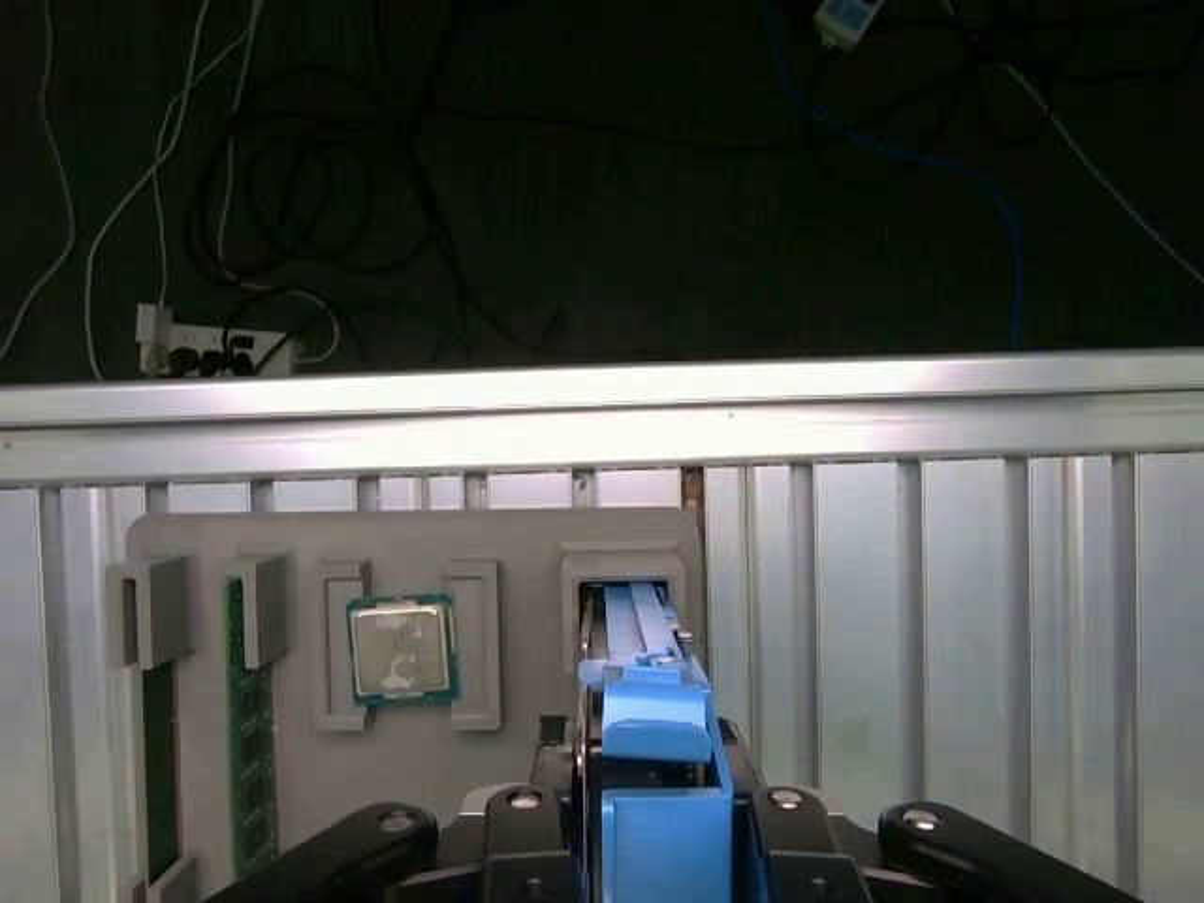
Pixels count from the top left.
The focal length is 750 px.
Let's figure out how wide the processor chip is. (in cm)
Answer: Around 3.5cm across.
